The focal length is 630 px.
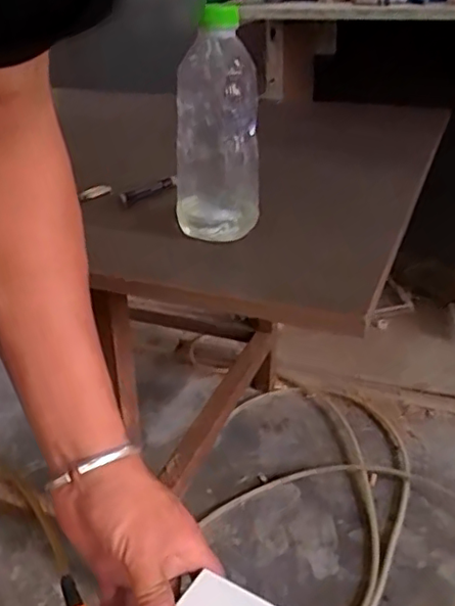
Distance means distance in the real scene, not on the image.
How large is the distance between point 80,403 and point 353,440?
98.3 cm

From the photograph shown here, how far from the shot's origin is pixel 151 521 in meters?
0.393

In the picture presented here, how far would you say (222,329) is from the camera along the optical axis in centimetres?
144.2

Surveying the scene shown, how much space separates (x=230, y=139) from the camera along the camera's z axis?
23.33 inches

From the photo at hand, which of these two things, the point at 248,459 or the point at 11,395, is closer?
the point at 248,459

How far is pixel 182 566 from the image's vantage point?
42.0 centimetres

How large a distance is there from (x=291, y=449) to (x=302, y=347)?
330 mm

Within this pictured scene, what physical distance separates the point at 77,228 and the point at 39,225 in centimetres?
3.5

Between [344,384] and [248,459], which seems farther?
[344,384]

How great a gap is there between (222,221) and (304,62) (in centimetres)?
92.7

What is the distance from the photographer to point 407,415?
1.456m

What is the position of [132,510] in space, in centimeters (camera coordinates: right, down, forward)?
(-5.9, 13.0, 39.2)

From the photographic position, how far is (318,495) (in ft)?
3.925

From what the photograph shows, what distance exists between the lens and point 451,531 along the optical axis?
1135 mm

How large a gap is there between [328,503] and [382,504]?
0.100 meters

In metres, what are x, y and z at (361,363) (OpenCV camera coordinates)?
(0.328, 0.148, 1.566)

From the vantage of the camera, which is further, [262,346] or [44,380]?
[262,346]

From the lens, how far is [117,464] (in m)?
0.406

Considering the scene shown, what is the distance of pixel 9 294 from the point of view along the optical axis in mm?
412

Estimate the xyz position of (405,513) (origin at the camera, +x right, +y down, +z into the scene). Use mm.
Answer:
(325, 386, 1167)

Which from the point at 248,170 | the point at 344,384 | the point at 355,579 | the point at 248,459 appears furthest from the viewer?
the point at 344,384

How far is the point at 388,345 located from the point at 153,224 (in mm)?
683

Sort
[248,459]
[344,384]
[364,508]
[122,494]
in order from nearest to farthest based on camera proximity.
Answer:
1. [122,494]
2. [364,508]
3. [248,459]
4. [344,384]
